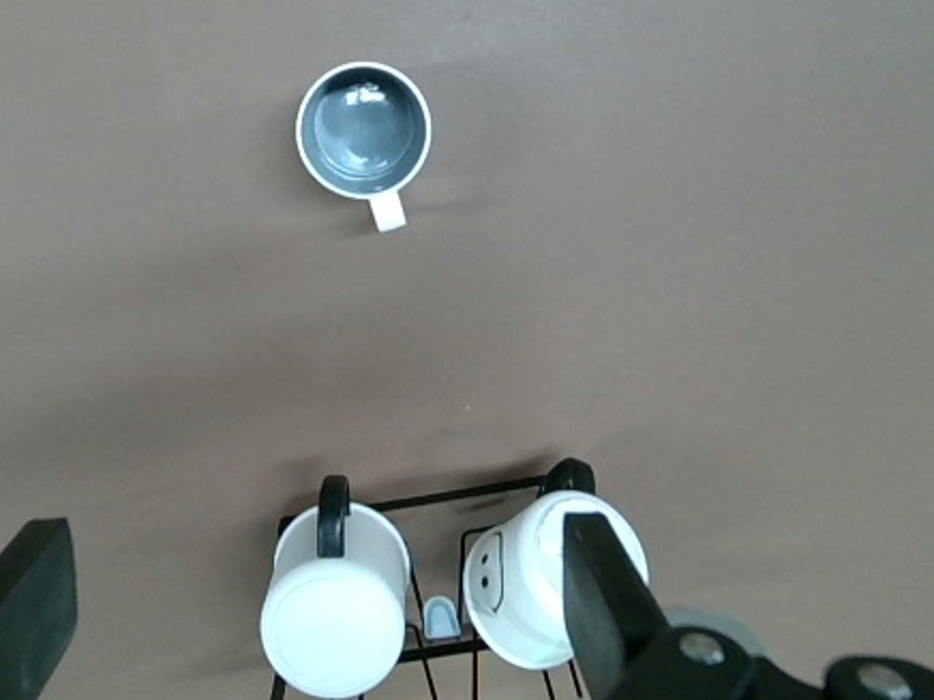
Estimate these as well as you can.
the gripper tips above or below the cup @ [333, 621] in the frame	above
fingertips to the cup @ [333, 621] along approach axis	0.31 m
